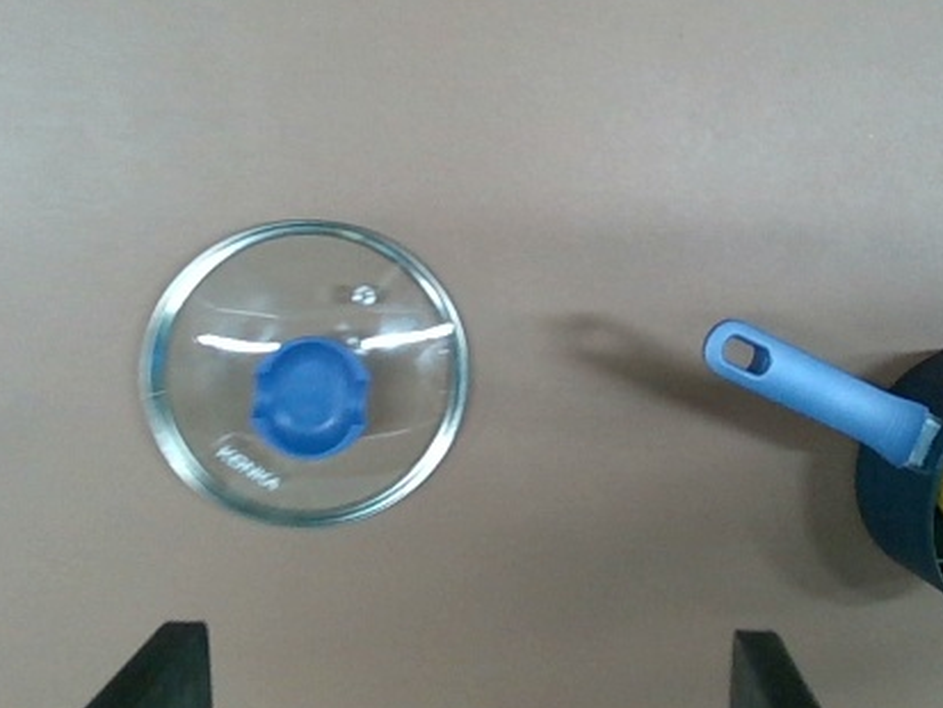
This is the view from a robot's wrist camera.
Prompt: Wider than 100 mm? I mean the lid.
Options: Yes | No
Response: Yes

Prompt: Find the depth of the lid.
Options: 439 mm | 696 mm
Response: 439 mm

